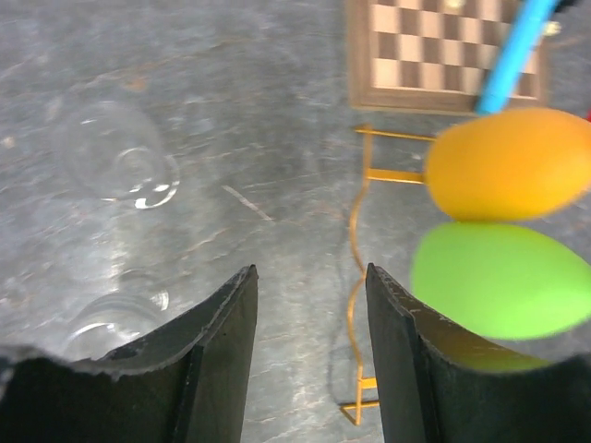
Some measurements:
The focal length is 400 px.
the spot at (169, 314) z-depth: 0.43 metres.
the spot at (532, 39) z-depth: 0.47 metres.
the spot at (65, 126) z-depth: 0.40 metres.
